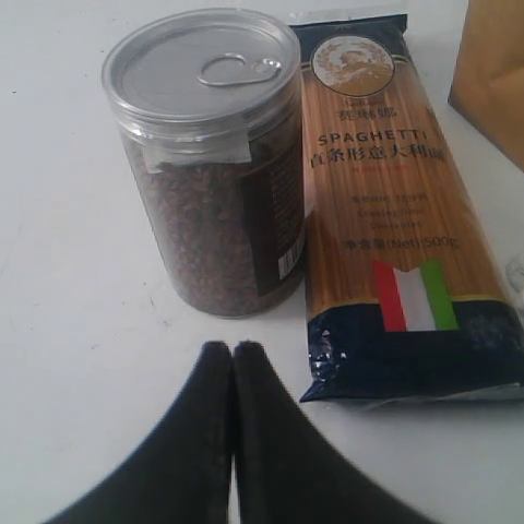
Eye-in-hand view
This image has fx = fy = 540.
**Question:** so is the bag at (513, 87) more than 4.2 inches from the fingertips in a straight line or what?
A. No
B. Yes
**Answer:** B

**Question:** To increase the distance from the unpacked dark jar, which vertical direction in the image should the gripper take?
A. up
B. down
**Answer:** B

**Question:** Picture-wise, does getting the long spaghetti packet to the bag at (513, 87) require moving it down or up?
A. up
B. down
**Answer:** A

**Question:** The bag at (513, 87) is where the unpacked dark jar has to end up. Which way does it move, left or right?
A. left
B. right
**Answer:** B

